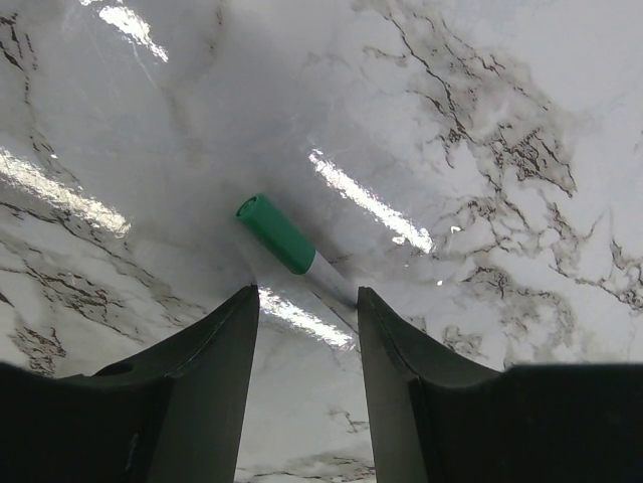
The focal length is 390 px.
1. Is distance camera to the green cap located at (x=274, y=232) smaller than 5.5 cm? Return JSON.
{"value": false}
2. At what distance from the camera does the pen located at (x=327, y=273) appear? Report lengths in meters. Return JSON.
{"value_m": 0.152}
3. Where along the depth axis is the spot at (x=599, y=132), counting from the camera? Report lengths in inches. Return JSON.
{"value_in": 6.2}
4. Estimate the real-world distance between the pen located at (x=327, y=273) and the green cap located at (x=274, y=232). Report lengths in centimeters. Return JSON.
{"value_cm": 3.0}
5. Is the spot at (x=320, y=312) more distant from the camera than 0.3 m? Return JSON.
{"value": false}
